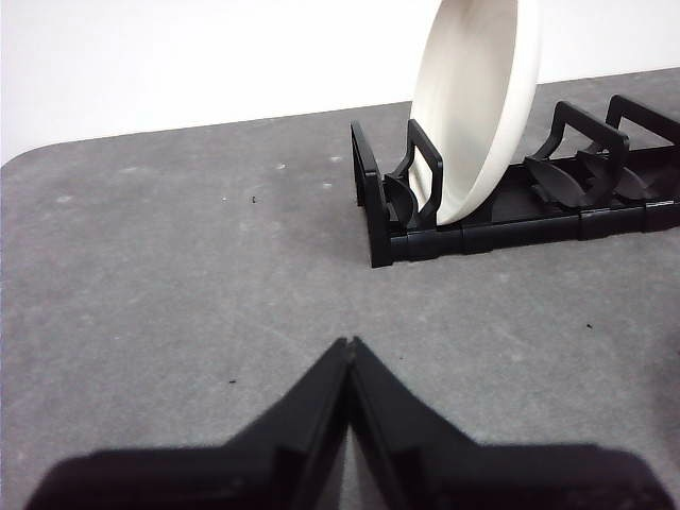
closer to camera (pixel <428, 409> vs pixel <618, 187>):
Pixel <428, 409>
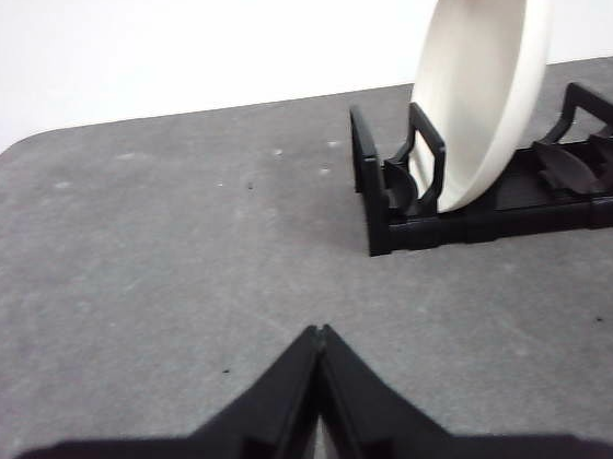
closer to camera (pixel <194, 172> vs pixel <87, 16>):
Pixel <194, 172>
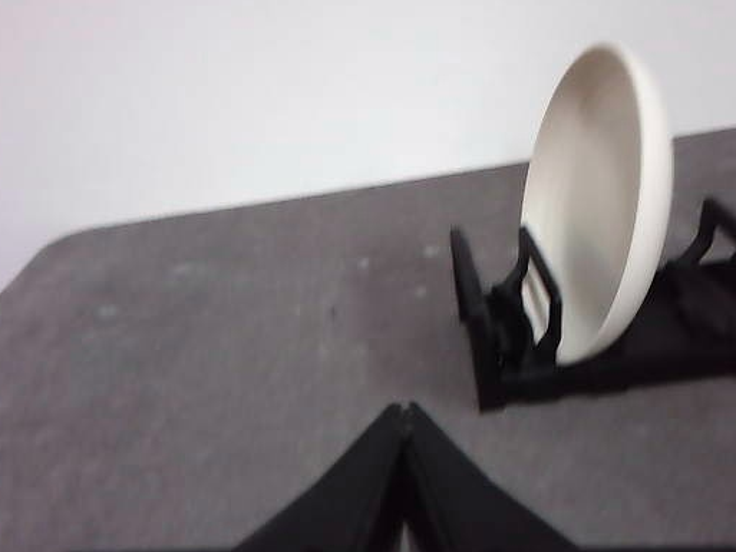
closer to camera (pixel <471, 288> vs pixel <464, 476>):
Pixel <464, 476>
